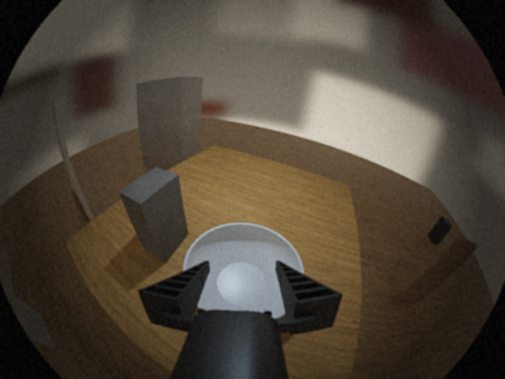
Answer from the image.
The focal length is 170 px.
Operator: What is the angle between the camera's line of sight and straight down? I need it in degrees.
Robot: 56°
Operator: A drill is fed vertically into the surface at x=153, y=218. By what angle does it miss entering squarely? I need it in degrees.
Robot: 90°
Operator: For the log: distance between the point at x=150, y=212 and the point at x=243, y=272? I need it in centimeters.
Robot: 24.6 cm
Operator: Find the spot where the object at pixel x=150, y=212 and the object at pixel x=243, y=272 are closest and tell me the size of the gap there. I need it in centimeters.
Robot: 7.2 cm
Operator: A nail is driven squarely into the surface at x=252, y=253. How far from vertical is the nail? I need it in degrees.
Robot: 37°
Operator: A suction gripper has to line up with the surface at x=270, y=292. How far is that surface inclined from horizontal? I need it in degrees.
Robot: 31°
